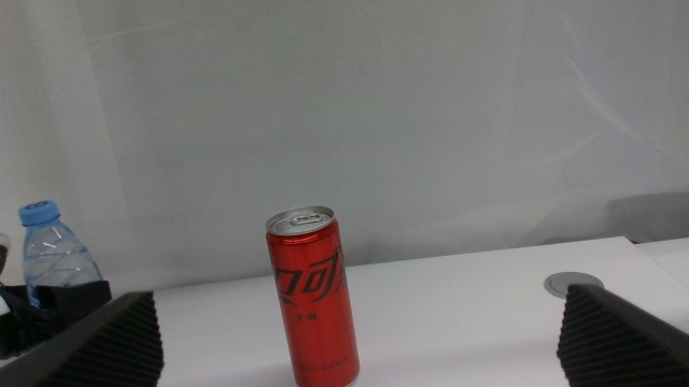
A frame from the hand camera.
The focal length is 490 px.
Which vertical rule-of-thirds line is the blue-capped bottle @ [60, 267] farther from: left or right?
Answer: right
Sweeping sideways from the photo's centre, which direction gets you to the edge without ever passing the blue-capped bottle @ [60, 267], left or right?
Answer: right
